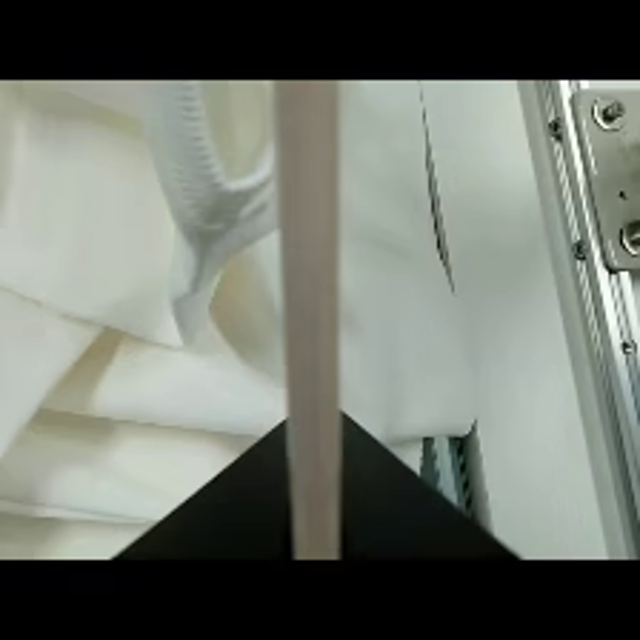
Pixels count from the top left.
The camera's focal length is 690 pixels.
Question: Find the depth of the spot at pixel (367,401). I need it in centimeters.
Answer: About 29.7 cm from the camera.

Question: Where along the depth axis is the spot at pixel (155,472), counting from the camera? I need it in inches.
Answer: 10.3 in, roughly.

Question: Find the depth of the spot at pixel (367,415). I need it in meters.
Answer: 0.297 m, roughly.

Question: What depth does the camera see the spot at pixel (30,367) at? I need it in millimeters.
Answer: Its depth is about 239 mm.

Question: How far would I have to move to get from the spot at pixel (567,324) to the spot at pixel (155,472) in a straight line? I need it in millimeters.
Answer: Roughly 220 mm in a straight line.

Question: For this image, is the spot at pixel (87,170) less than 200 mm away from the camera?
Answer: No.

